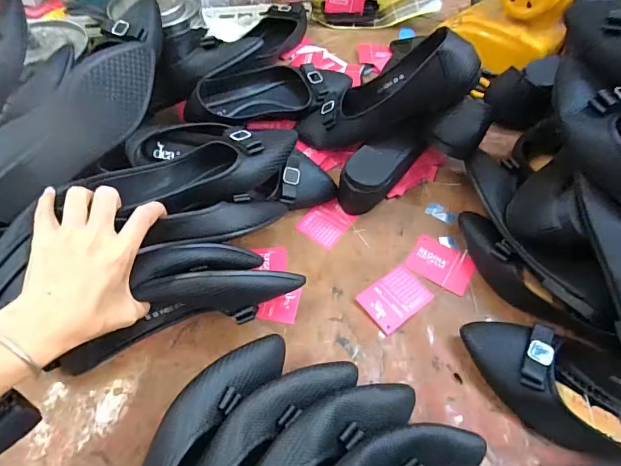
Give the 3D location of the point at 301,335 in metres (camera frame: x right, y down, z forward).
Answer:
(-0.010, 0.111, 0.440)

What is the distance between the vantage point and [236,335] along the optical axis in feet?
1.45

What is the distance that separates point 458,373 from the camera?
0.41 meters

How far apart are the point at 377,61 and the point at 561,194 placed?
41.3 cm

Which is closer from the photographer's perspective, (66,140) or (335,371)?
(335,371)

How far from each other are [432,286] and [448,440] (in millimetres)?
175

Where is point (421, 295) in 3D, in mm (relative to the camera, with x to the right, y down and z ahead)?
(125, 70, 459)

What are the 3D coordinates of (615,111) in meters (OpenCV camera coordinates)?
(0.279, -0.111, 0.373)

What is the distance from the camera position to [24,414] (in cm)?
31.2

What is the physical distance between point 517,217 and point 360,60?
1.363 ft

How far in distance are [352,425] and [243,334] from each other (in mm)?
161

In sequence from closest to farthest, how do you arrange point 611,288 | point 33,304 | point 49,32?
1. point 33,304
2. point 611,288
3. point 49,32

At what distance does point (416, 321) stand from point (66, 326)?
33.3 cm

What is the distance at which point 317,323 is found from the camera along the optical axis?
45.0 cm

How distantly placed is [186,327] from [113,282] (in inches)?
5.15

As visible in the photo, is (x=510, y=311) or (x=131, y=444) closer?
(x=131, y=444)

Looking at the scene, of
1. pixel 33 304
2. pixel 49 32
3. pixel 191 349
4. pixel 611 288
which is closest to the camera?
pixel 33 304

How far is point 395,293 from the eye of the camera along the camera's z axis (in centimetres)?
46.2

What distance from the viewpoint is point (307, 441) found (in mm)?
316

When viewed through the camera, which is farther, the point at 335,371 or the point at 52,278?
the point at 335,371

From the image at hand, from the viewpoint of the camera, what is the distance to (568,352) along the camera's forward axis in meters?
0.41

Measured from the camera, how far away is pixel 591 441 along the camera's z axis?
13.41 inches

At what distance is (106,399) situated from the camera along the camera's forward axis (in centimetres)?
40.7
